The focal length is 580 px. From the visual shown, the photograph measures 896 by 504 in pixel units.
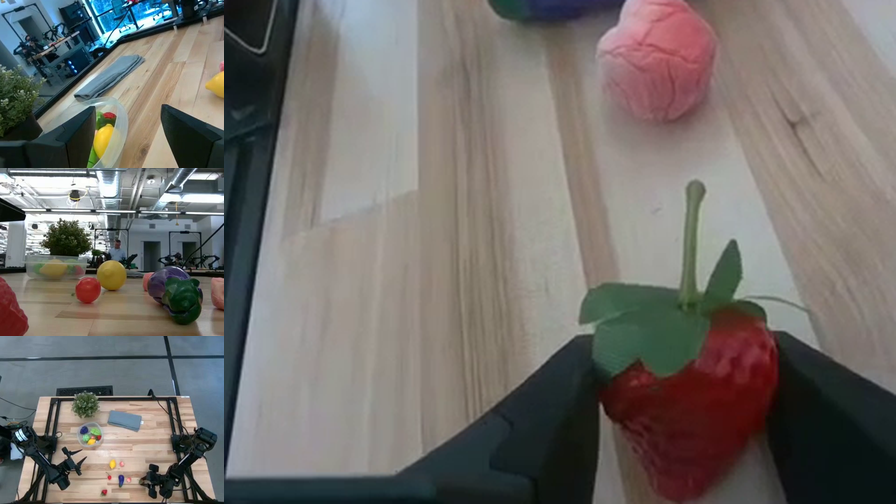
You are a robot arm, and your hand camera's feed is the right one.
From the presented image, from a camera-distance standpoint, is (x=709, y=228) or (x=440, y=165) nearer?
(x=709, y=228)

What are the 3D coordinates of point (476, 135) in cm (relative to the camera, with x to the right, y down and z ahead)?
(-2.4, -3.4, 17.0)

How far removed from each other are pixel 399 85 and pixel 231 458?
0.117m

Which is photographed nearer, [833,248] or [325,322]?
[833,248]

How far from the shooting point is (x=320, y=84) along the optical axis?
211 mm

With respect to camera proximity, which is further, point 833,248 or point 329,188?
point 329,188

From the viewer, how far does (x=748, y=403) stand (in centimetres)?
8.9

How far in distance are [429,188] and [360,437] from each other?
68mm

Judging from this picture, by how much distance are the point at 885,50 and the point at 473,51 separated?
121mm

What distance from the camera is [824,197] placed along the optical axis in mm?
120

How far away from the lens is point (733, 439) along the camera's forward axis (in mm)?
91

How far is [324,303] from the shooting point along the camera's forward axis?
161mm

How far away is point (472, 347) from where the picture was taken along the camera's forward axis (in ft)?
0.449

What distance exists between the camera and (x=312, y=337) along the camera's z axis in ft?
0.516

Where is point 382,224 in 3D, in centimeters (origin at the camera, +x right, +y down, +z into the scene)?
(-4.9, -0.8, 16.7)

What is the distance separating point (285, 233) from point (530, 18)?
0.320 ft

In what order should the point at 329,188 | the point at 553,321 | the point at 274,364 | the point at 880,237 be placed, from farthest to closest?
1. the point at 329,188
2. the point at 274,364
3. the point at 553,321
4. the point at 880,237

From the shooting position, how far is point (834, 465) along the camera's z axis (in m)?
0.070

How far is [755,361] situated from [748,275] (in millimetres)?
34

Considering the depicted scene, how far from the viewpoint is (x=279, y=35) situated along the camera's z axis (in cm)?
22.3

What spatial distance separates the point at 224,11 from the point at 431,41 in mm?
66

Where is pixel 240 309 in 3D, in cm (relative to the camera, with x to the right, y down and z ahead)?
(-8.8, 1.6, 17.1)

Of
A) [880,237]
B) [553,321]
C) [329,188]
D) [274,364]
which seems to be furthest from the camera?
[329,188]
